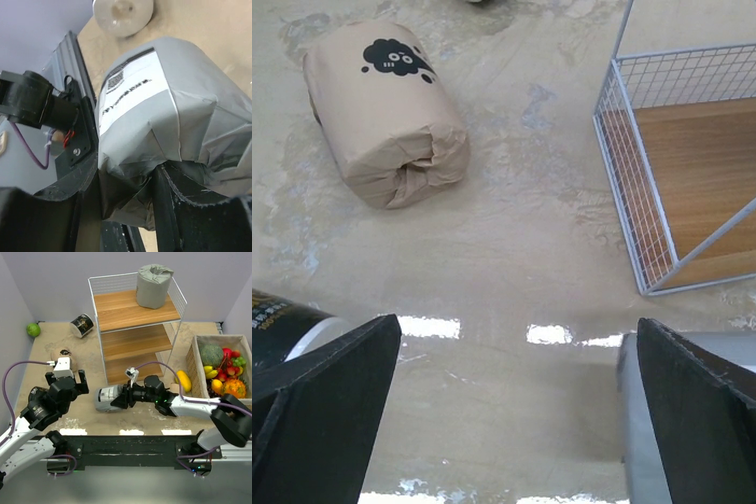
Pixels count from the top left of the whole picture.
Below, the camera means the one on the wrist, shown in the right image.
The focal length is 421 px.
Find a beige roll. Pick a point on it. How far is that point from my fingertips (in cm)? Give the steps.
Where the fingertips would meet: pixel (516, 329), depth ≈ 14.8 cm
Beige roll: pixel (388, 118), depth ≈ 30.6 cm
Ahead = object depth - fingertip depth = 30.6 - 14.8 = 15.8 cm
Right of the fingertips ≈ -10.3 cm
Down from the fingertips ≈ -12.8 cm
Total distance = √(ahead² + right² + down²) = √(15.8² + (-10.3)² + (-12.8)²) = 22.8 cm
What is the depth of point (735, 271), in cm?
38.3
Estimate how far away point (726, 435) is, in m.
0.082
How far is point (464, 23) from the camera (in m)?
0.465
